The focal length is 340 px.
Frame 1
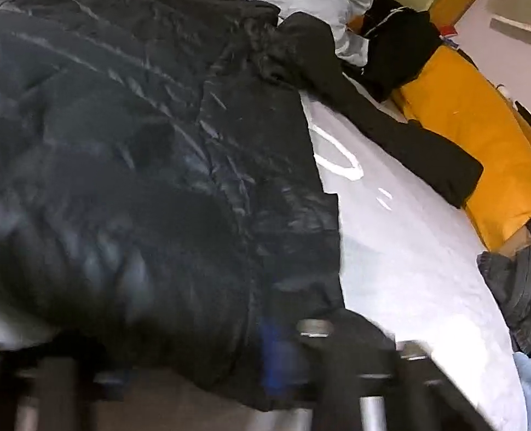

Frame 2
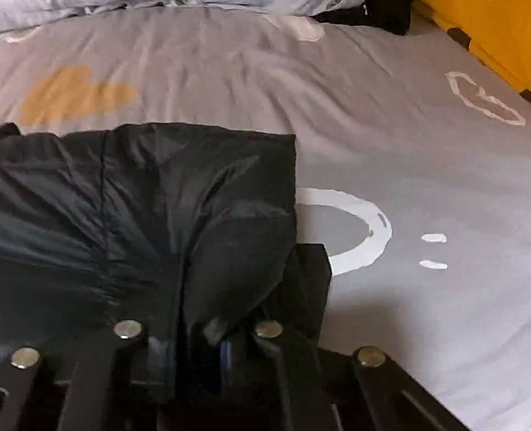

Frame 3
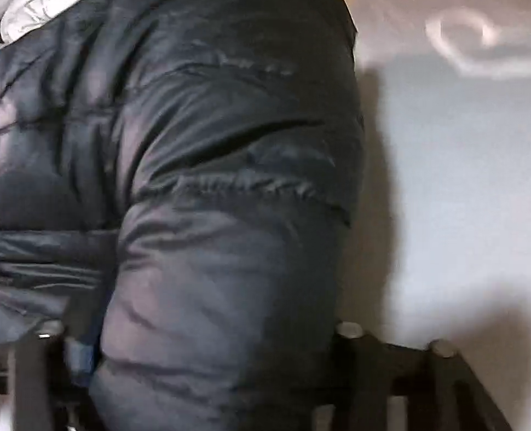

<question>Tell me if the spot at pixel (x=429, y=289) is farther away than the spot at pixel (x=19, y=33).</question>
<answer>no</answer>
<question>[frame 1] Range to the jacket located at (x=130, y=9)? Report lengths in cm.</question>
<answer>21.8 cm</answer>
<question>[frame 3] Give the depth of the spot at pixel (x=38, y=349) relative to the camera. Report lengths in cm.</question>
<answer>6.2 cm</answer>
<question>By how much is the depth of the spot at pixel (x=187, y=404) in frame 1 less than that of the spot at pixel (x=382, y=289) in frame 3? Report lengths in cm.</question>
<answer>2.4 cm</answer>
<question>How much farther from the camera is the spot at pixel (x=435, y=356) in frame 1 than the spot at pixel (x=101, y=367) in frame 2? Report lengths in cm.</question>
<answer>16.4 cm</answer>
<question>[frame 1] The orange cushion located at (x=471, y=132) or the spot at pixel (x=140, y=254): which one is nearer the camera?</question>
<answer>the spot at pixel (x=140, y=254)</answer>
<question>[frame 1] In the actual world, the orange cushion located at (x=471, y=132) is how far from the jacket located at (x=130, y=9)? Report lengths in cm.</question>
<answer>68.4 cm</answer>
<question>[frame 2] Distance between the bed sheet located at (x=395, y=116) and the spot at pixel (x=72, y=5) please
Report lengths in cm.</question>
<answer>49.3 cm</answer>
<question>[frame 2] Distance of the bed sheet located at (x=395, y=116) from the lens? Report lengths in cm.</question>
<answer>29.9 cm</answer>
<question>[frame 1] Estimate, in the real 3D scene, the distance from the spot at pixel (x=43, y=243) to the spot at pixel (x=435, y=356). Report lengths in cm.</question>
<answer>26.9 cm</answer>
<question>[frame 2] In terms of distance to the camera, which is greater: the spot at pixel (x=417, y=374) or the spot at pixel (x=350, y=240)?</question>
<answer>the spot at pixel (x=350, y=240)</answer>
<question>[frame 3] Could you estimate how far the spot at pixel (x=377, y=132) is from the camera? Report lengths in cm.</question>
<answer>18.3 cm</answer>
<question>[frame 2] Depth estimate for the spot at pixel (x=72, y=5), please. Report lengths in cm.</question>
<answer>38.7 cm</answer>
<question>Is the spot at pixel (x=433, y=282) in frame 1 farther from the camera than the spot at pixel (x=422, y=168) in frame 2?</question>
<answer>yes</answer>
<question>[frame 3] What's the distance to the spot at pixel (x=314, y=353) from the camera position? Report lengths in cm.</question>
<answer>7.5 cm</answer>
